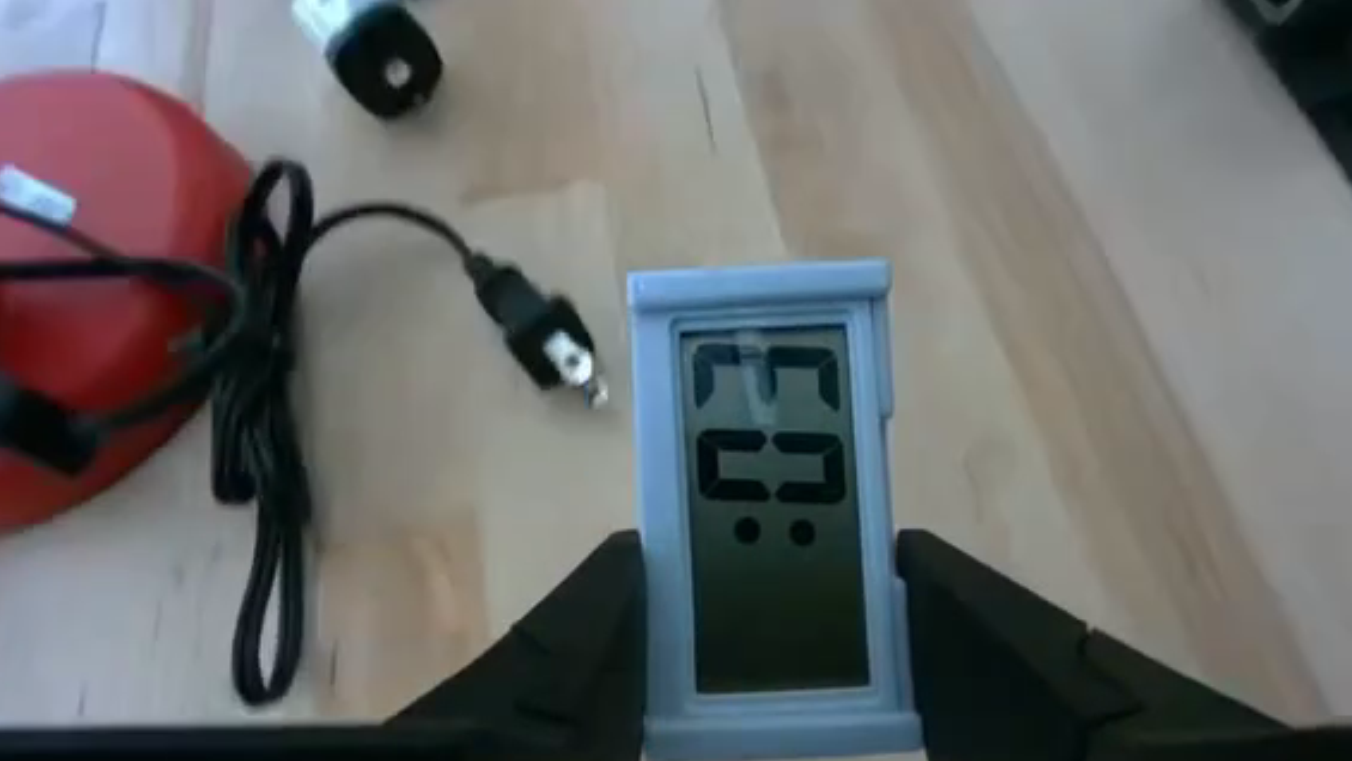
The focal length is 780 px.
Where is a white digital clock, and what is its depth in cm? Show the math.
Pixel: (764, 403)
Endpoints: (763, 267), (784, 757)
Size in pixels = sqrt((784 - 763)^2 + (757 - 267)^2) = 490 px
Physical size ≈ 5.9 cm
Distance = focal length * physical size / size in pixels = 780 * 5.9 / 490 = 9.4 cm
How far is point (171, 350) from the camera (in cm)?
19.7
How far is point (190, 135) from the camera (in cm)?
22.2
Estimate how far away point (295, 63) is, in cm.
26.2
